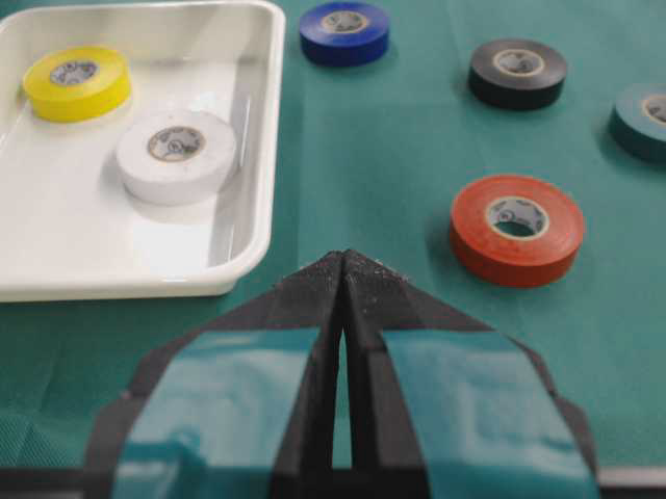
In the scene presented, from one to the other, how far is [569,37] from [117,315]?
1.467 ft

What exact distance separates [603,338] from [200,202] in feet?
0.85

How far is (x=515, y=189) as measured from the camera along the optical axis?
1.361 feet

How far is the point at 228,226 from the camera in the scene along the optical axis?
0.42 meters

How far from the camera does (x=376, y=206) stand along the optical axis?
43.0 cm

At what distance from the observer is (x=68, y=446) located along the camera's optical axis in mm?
316

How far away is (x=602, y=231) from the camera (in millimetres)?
409

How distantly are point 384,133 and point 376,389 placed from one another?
41.8 centimetres

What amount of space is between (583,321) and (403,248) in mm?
110

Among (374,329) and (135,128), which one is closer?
(374,329)

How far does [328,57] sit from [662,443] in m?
0.38

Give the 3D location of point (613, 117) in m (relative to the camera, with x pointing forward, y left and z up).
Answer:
(0.474, -0.210, 0.092)

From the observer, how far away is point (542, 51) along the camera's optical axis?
0.53 meters

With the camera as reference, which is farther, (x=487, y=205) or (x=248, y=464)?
(x=487, y=205)

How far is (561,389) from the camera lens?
33.1 centimetres

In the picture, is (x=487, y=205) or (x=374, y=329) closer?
(x=374, y=329)

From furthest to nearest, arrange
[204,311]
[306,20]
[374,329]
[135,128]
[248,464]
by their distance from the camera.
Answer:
[306,20] > [135,128] > [204,311] > [374,329] > [248,464]

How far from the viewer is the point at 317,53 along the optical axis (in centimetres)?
55.2

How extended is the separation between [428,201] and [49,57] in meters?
0.33

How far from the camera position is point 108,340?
0.36 metres

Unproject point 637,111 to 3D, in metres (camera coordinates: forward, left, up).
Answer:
(0.467, -0.224, 0.095)

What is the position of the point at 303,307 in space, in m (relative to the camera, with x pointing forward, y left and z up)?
(0.110, 0.003, -0.010)

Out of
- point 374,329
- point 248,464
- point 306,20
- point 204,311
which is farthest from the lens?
point 306,20
